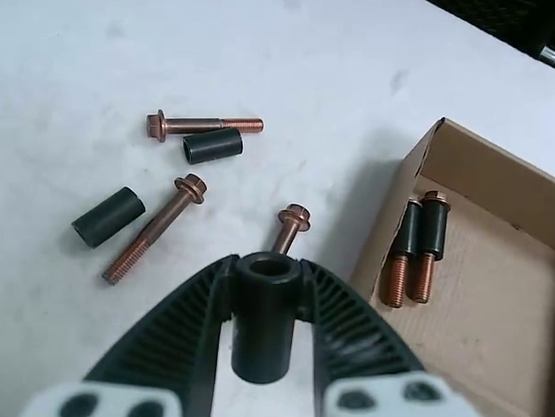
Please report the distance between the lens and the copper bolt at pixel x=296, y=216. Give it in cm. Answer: Somewhere near 24.3 cm.
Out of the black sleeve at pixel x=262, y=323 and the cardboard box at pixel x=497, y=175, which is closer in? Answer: That's the black sleeve.
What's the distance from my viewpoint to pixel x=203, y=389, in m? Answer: Pixel x=203, y=389 sits about 0.087 m away.
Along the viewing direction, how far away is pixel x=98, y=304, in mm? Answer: It's roughly 211 mm from the lens.
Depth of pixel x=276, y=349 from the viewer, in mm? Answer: Maybe 124 mm.
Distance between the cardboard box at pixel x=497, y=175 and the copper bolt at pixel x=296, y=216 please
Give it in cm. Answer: Approximately 13.7 cm.
